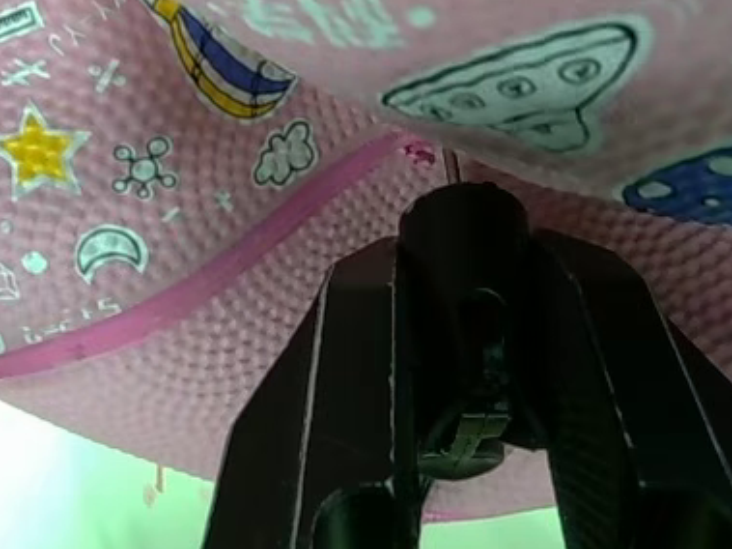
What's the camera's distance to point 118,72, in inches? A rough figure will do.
3 inches
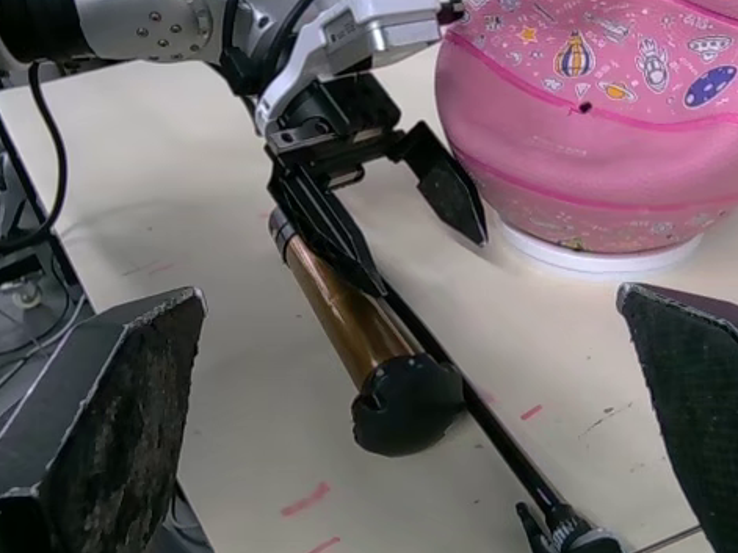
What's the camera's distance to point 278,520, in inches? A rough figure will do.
8 inches
